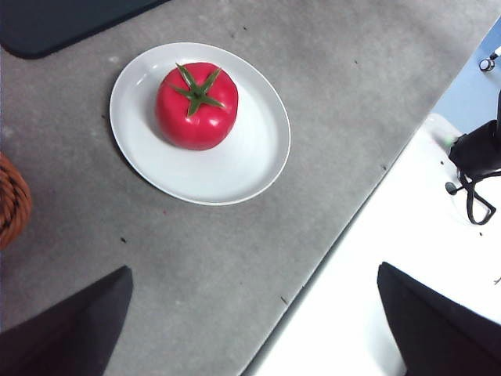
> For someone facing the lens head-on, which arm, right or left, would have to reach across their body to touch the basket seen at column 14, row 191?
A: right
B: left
B: left
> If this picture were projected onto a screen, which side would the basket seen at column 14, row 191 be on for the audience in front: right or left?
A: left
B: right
A: left
